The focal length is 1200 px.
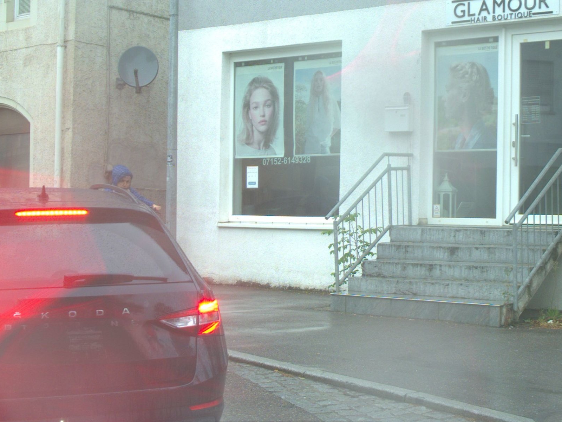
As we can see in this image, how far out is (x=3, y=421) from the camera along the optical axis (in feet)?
17.5

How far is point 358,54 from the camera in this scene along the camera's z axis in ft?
50.4

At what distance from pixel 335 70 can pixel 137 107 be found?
541cm

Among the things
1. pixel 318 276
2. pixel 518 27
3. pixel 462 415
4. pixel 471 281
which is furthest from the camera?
pixel 318 276

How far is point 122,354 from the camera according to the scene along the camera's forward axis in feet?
18.1

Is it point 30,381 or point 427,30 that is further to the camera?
point 427,30

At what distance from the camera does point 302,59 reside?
16354mm

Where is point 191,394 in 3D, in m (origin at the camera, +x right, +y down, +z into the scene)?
(-0.41, 0.84, 5.53)

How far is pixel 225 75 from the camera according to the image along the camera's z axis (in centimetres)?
1689

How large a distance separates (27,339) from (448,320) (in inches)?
300

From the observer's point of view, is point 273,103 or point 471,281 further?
point 273,103

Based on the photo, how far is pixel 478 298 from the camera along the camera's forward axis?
12519 mm

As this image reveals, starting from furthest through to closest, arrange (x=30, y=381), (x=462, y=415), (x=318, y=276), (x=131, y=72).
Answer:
1. (x=131, y=72)
2. (x=318, y=276)
3. (x=462, y=415)
4. (x=30, y=381)

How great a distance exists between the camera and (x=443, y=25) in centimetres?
1456

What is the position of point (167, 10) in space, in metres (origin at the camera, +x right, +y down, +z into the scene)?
(-1.97, -3.47, 20.91)

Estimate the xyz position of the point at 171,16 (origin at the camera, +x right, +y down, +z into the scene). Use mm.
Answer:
(-1913, -3363, 20952)

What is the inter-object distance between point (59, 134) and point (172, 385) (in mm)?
14512

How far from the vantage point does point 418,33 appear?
14.8 meters

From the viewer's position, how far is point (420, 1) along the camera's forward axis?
48.4 ft

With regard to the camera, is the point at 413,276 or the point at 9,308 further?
the point at 413,276

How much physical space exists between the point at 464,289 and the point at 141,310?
25.1 ft

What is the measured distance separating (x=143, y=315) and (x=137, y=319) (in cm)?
6

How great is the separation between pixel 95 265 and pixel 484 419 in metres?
3.27
